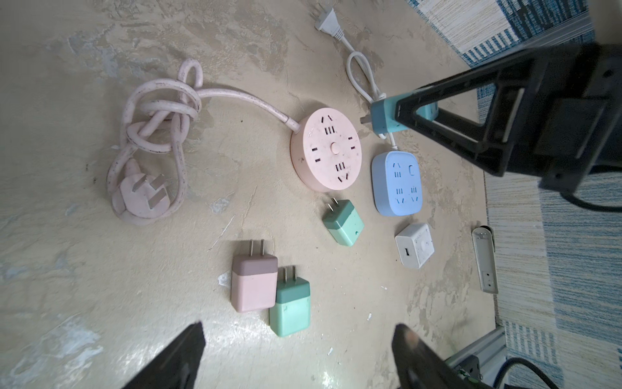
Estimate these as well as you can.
Cropping steadily from the left border, which object starts losing pixels first: the blue socket block located at column 396, row 179 or the plug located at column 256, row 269?
a: the blue socket block b: the plug
=> b
If a sideways scanning beam hits the blue socket block located at column 396, row 179 after the plug, is it travelling toward the right or left?
a: right b: left
=> a
Suppose you list the objects from nearest to farthest relative to the camera. Is the blue socket block located at column 396, row 179 listed later than the plug?
a: no b: yes
=> b
If a scanner read this picture from top to bottom, which of the round pink socket or the plug would get scanned first?
a: the round pink socket b: the plug
=> a
Cutting a taut straight cable from the camera to each object, which object, the blue socket block located at column 396, row 179 or the plug, gets the shorter cable?
a: the plug b: the blue socket block
=> a
